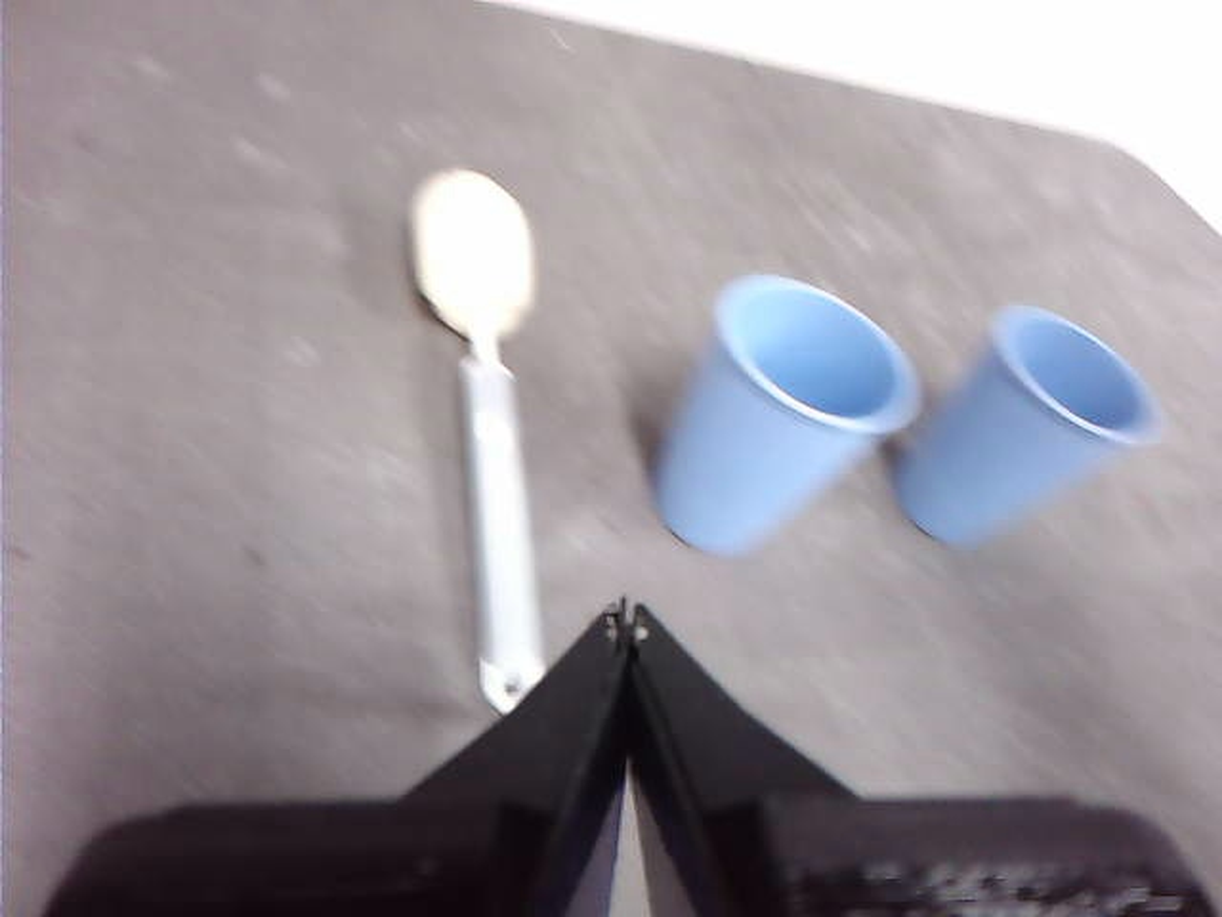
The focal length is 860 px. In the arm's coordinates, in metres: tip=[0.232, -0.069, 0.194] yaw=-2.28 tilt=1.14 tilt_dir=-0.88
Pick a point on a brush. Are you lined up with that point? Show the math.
Brush: pixel (495, 499)
Spot straight below the gripper: below the image
Gap right in the image ≈ 0.002 m
Gap up in the image ≈ 0.160 m
Image right, in the arm's axes = (cos(yaw), sin(yaw)) = (cos(-2.28), sin(-2.28)) = (-0.651, -0.759)
Image up, in the arm's axes = (-sin(yaw), cos(yaw)) = (0.759, -0.651)
Move = gap right · image right + gap up · image up = 0.002 · (-0.651, -0.759) + 0.160 · (0.759, -0.651) = (0.120, -0.106) m
Goal = tip + move = (0.232, -0.069) + (0.120, -0.106) = (0.352, -0.175) m
Length of the move = √(0.120² + (-0.106)²) = 0.160 m
Lined up (within 0.02 m)? 0.160 ≥ 0.02, so no
